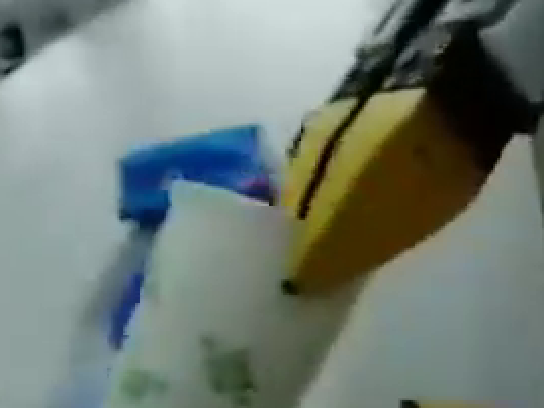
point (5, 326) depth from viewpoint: 12.3 inches
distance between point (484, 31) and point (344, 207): 1.9 inches
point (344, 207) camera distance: 3.4 inches
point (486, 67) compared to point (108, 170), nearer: Point (486, 67)
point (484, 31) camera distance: 3.0 inches
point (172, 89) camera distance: 24.2 inches
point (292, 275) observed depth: 3.6 inches
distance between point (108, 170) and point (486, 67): 18.2 inches
